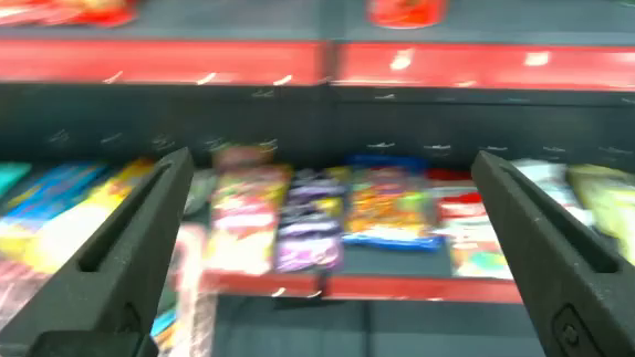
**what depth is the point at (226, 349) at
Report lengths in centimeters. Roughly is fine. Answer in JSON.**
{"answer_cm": 91}

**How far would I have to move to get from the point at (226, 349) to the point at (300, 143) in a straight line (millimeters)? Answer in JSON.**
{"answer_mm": 560}

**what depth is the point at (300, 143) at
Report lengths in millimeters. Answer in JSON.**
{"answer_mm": 805}

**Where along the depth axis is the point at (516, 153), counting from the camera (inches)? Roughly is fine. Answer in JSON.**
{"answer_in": 32}

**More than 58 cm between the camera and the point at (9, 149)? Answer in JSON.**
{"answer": true}

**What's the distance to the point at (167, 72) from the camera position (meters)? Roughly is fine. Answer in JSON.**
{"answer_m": 0.35}

